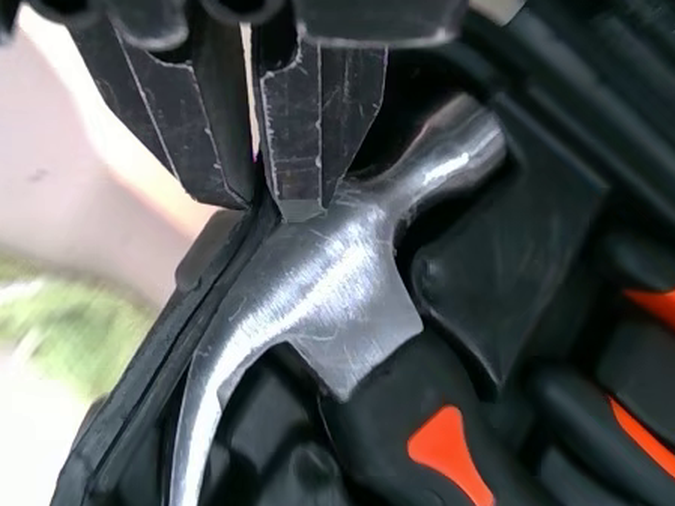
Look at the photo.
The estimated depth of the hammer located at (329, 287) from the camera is 0.129 m.
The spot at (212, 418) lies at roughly 0.115 m from the camera.
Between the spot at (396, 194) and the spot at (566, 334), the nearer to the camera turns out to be the spot at (396, 194).
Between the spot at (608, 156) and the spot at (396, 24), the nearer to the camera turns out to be the spot at (396, 24).
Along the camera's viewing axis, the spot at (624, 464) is 0.142 m out.
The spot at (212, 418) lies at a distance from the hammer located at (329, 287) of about 0.036 m.
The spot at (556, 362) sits 0.156 m from the camera.
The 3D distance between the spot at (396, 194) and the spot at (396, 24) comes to 0.078 m.
